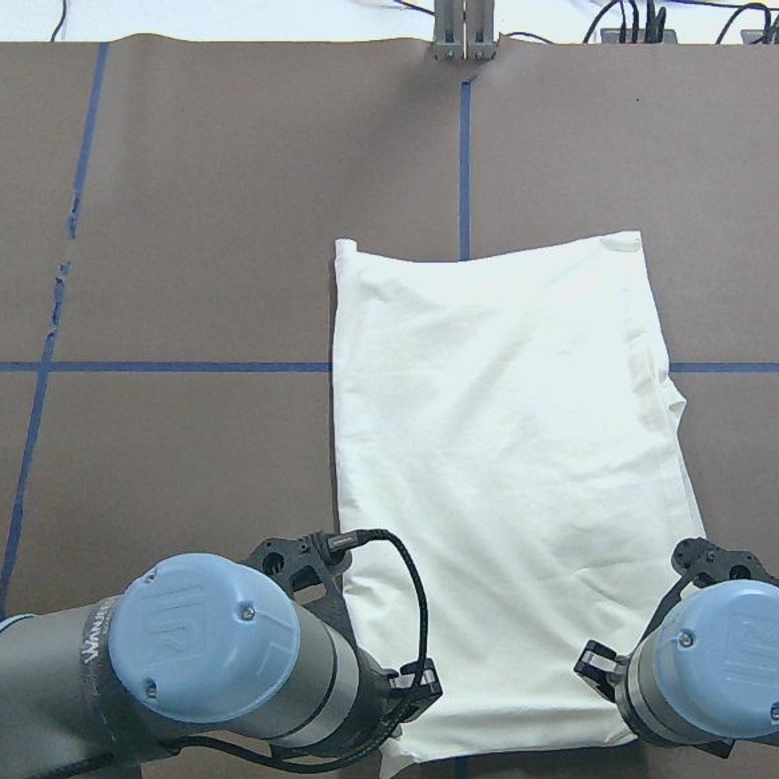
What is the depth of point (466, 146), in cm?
99.0
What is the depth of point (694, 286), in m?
0.934
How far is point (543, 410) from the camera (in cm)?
87.6
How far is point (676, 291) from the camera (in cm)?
93.2
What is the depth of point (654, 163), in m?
0.982
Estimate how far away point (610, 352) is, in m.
0.896
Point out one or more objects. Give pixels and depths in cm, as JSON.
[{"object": "aluminium frame post", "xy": [463, 31], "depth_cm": 99.1}]
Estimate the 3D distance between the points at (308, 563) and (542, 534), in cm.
28.3
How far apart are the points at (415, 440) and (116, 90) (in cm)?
53.5
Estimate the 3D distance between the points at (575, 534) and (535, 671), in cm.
13.0
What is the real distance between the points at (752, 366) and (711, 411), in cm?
6.3
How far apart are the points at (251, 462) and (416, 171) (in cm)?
36.1
